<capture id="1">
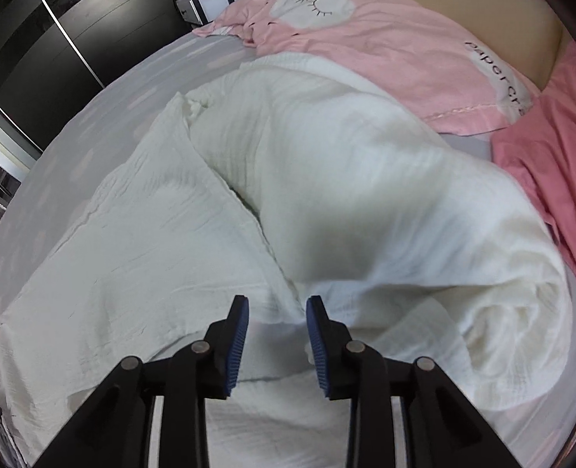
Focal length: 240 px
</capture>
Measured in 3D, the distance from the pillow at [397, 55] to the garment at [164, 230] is 33 centimeters.
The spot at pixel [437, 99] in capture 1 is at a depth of 20 centimeters.
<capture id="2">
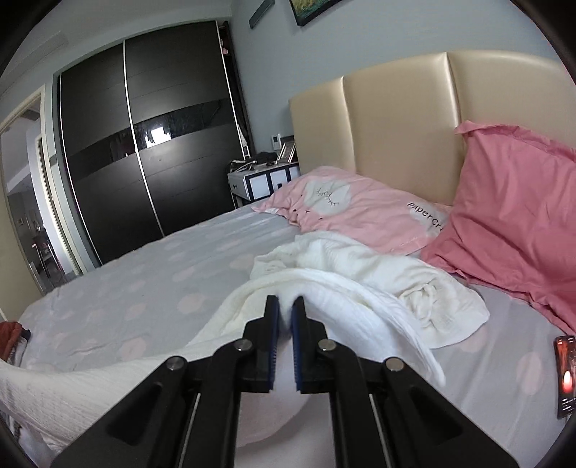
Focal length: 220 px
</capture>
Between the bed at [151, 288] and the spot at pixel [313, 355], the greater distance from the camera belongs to the bed at [151, 288].
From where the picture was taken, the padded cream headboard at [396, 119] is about 59 centimeters away.
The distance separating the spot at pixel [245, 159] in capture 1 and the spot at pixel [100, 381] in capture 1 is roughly 26 centimeters.
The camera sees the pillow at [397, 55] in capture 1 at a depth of 21 centimeters.
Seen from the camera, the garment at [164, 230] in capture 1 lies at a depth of 21 centimeters.
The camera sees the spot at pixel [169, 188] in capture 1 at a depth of 19 centimeters.
